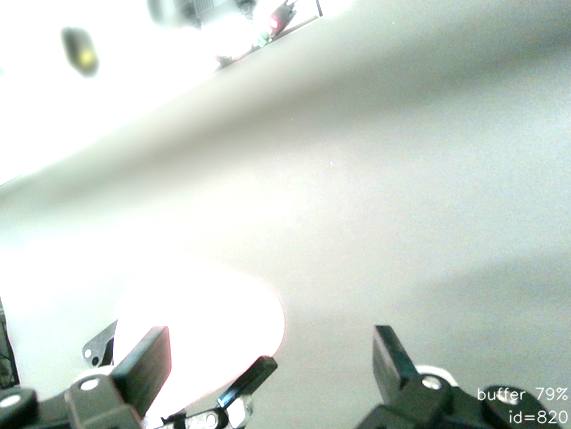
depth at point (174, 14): 65.7 cm
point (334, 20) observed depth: 58.1 cm
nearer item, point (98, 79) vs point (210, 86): point (210, 86)
